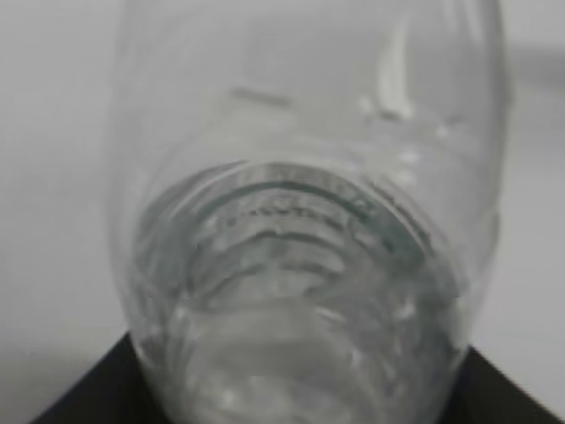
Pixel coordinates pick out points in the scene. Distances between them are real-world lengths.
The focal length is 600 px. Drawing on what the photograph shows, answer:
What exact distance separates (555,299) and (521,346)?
0.029 metres

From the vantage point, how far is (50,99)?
264 millimetres

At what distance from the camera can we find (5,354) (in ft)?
0.567

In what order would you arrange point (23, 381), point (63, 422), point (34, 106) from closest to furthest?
point (63, 422), point (23, 381), point (34, 106)

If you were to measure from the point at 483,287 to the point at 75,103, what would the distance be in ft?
0.610

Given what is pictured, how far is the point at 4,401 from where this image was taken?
0.163 m

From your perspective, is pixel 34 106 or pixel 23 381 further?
pixel 34 106

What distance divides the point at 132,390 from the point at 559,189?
0.224m

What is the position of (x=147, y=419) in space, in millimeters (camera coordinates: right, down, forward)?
(-21, 33, 98)

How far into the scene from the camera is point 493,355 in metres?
0.190

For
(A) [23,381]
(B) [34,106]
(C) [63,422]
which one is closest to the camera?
(C) [63,422]

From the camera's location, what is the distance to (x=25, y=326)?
7.09 inches

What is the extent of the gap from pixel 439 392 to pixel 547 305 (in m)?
0.131

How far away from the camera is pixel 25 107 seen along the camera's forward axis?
0.841 ft

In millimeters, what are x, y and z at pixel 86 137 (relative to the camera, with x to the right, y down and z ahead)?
(-82, -31, 250)

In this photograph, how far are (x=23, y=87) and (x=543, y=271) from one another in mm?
228

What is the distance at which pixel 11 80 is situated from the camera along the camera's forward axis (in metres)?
0.268

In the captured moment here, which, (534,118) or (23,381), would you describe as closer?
(23,381)

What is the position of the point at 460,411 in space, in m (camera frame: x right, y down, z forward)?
(0.025, 0.028, 0.087)

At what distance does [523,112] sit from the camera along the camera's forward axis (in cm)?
30.4

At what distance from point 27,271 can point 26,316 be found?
18mm

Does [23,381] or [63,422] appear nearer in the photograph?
[63,422]

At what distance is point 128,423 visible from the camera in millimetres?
88
